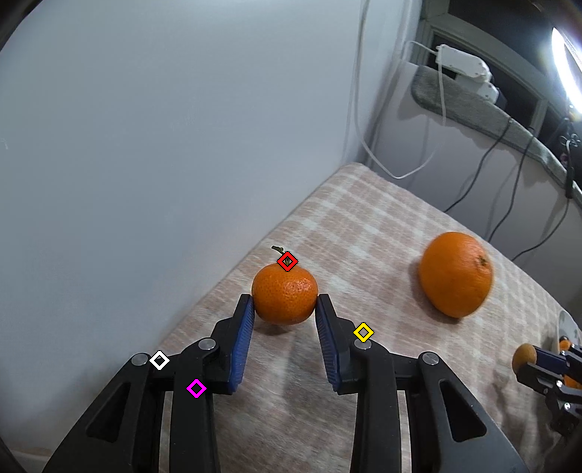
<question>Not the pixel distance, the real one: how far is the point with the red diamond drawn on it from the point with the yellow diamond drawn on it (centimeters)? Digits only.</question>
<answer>7.2</answer>
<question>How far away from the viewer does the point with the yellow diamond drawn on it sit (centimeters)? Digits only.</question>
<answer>13.7</answer>
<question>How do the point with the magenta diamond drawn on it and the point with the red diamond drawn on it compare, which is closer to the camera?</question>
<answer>point with the magenta diamond drawn on it</answer>
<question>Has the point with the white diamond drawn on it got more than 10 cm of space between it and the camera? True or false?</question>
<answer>False.</answer>
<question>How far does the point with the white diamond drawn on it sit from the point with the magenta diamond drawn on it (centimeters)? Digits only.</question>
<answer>2.6</answer>
